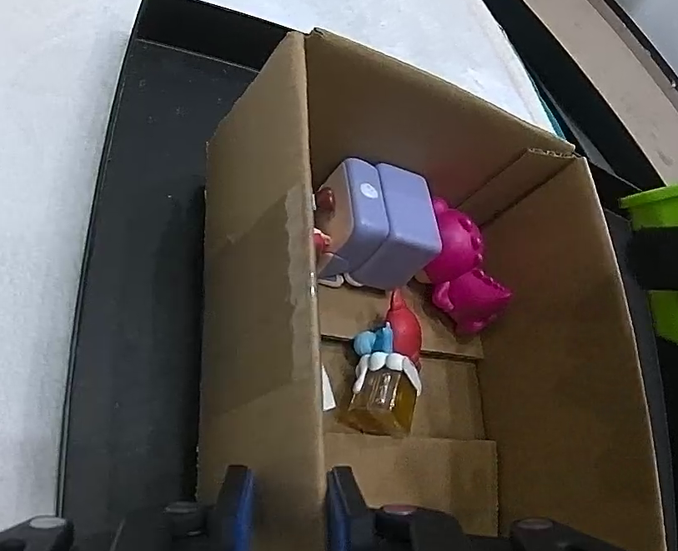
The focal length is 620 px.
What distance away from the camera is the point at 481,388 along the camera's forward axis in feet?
1.03

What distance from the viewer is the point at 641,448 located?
0.728ft

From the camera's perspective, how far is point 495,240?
0.33 meters

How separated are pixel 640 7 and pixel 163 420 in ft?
3.39

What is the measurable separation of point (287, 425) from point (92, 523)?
0.345 ft

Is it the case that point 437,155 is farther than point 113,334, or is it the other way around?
point 437,155

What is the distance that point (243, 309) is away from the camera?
0.632ft

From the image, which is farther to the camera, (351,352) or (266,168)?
(351,352)

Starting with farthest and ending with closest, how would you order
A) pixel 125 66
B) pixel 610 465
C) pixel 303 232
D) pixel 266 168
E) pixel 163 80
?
pixel 163 80 > pixel 125 66 > pixel 610 465 > pixel 266 168 > pixel 303 232

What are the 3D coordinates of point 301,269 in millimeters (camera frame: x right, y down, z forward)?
(-10, -2, 165)

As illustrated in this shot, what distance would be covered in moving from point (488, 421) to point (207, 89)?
23.1 cm

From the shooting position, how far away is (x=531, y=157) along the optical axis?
29.2 centimetres

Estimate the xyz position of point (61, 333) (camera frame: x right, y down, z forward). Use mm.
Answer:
(-110, 22, 229)

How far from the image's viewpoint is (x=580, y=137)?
0.58 metres

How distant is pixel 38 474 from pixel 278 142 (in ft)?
0.48

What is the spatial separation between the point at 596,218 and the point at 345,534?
0.22 metres

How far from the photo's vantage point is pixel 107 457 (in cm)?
21.7

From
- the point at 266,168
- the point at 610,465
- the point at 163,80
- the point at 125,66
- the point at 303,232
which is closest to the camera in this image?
the point at 303,232

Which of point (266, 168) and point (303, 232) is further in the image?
point (266, 168)

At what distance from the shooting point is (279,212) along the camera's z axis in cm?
18.4

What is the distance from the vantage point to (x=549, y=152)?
0.29 meters

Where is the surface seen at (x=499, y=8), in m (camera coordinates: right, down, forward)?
(0.169, -0.279, 0.591)

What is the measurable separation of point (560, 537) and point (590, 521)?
0.17 meters
